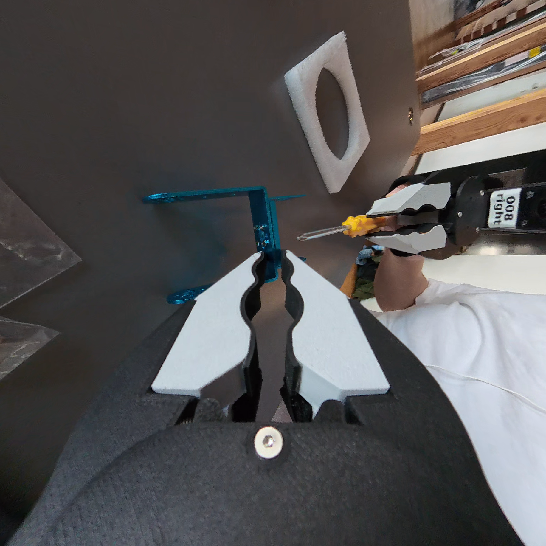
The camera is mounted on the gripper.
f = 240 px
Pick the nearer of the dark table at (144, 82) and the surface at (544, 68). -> the dark table at (144, 82)
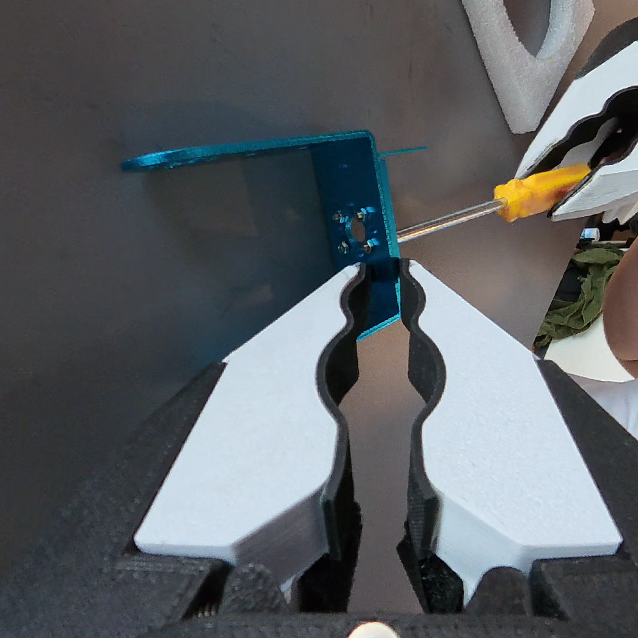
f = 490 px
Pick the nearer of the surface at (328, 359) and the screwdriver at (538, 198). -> the surface at (328, 359)
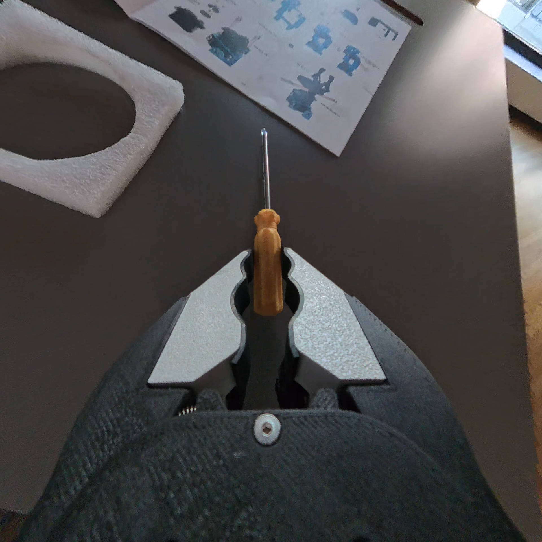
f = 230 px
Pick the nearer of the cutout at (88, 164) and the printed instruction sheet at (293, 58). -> the cutout
